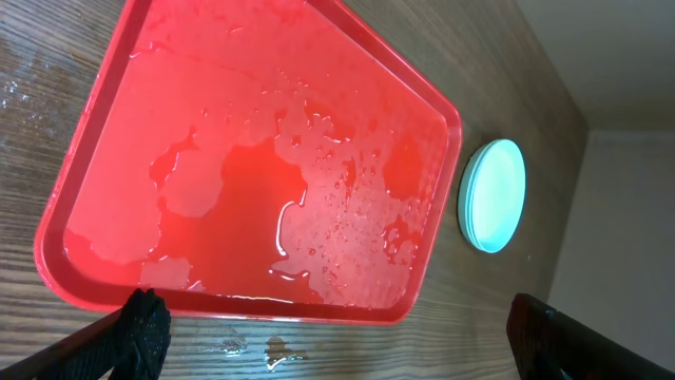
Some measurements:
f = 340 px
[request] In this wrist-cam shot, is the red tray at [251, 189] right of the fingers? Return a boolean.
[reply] false
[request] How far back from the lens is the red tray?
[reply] around 30.0 centimetres
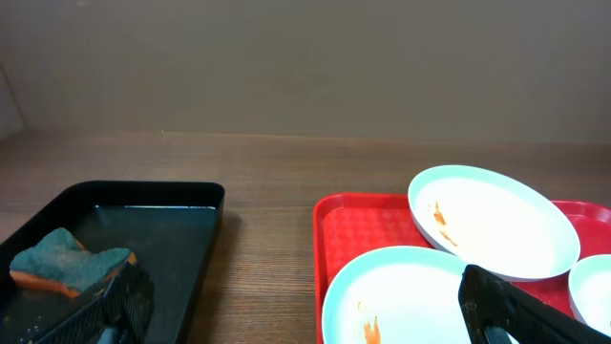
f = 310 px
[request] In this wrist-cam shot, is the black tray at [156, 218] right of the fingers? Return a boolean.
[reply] false
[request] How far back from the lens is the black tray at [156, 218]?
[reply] around 37.2 centimetres
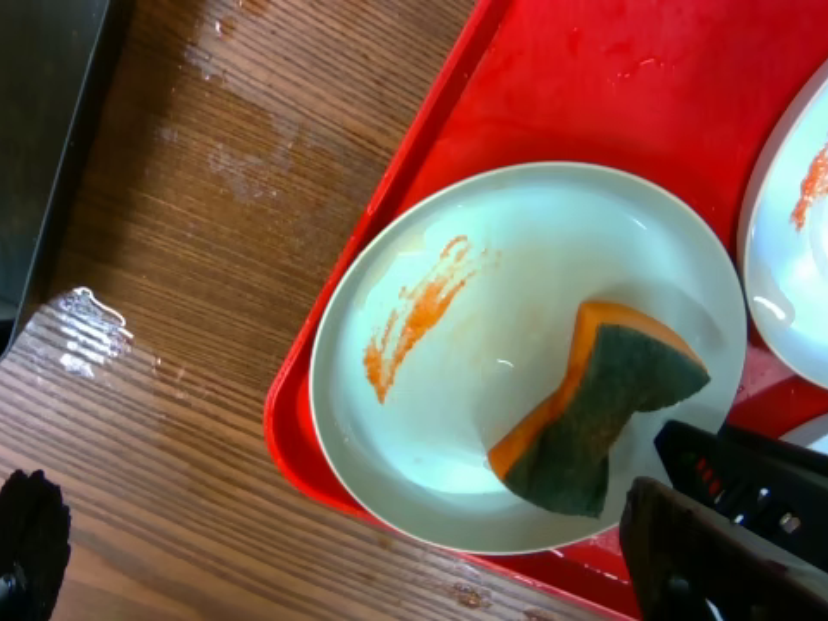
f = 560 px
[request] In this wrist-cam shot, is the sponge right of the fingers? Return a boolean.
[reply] true
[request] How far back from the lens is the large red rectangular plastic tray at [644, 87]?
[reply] around 21.4 centimetres
